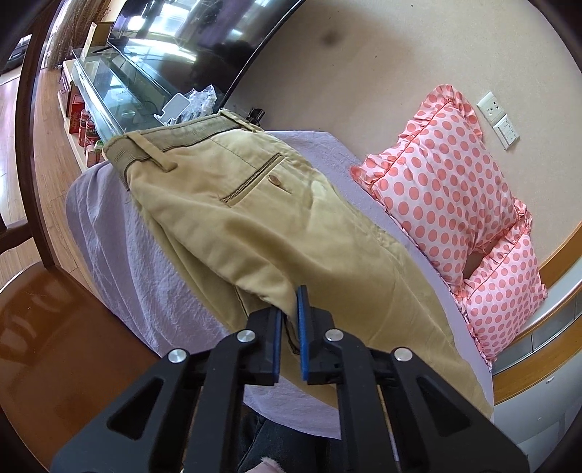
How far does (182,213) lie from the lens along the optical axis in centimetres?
11.3

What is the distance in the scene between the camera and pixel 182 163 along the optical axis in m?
0.138

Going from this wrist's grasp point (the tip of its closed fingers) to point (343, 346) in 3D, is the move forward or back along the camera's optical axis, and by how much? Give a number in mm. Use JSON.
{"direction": "back", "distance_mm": 59}

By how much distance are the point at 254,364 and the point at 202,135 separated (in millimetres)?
186

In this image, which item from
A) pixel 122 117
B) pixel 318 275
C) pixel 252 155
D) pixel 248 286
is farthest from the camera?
pixel 122 117

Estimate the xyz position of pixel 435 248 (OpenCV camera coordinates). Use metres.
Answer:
(0.358, 0.025, 0.464)

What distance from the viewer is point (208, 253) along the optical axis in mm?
111

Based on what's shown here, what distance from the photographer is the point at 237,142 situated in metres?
0.195

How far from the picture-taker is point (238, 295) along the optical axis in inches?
4.84

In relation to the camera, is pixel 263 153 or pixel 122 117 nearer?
pixel 263 153

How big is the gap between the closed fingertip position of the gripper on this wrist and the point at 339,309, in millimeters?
45

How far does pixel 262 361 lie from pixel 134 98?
40.58 inches

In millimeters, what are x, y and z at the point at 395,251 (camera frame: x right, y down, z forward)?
(147, 19, 286)

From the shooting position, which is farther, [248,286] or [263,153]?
[263,153]

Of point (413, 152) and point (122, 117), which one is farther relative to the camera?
point (122, 117)

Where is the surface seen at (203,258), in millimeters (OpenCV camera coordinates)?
(-46, 11, 111)

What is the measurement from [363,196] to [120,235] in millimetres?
393

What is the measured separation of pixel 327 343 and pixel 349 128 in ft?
2.207

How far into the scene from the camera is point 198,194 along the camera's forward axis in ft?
0.428

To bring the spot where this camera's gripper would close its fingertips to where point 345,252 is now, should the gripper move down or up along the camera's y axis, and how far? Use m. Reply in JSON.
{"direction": "up", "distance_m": 0.023}

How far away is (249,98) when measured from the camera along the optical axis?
26.74 inches

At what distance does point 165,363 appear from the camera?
0.059m

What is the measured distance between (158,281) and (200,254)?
0.077m

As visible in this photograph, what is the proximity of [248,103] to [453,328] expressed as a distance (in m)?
0.927

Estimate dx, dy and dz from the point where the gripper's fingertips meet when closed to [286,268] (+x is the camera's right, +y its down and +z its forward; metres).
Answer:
(-0.002, -0.017, 0.002)

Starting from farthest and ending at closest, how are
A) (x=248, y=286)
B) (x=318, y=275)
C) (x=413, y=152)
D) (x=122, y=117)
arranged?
(x=122, y=117) > (x=413, y=152) > (x=318, y=275) > (x=248, y=286)

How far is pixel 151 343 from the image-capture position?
0.208 metres
